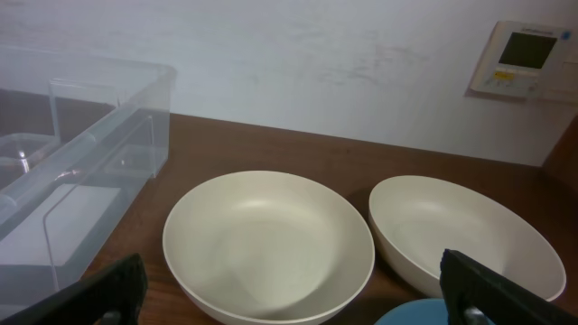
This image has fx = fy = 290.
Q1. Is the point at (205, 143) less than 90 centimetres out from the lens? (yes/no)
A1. Yes.

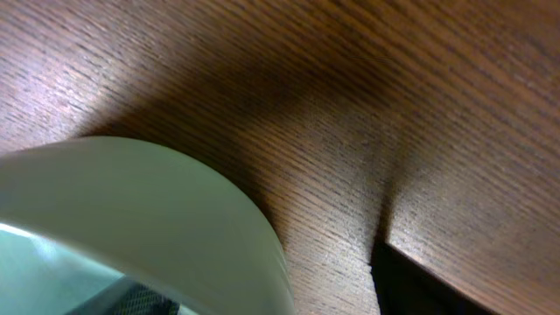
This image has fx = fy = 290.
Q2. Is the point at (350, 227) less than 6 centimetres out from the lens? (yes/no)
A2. No.

